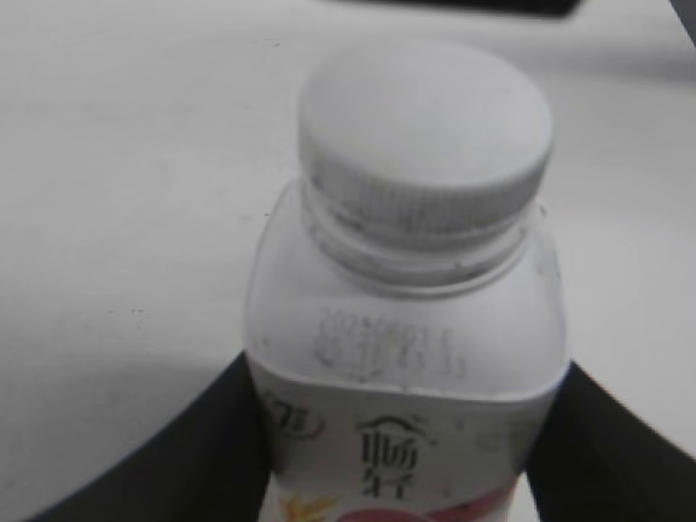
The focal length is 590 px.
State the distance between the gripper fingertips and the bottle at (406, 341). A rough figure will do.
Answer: Approx. 4 centimeters.
